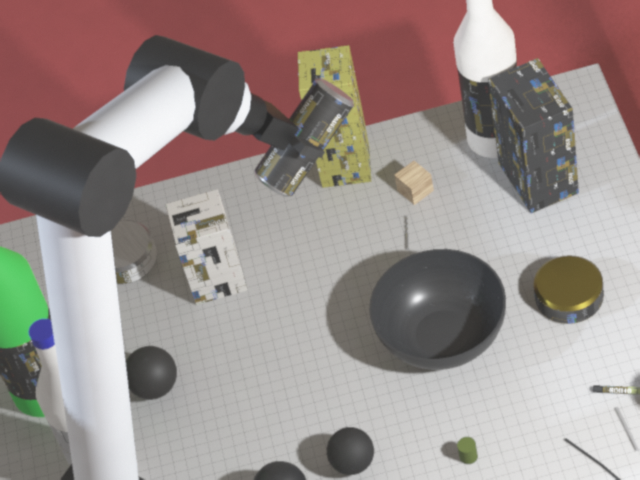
spatial distance the can seen at 132,251 to the bowl seen at 438,308 - 0.4 metres
the spot at pixel 534,165 to the ball seen at 350,451 dist - 0.4 metres
depth reading for the bowl seen at 438,308 - 2.4 metres
Euclidean distance the spot at pixel 265,157 to the spot at pixel 457,91 - 1.3 metres
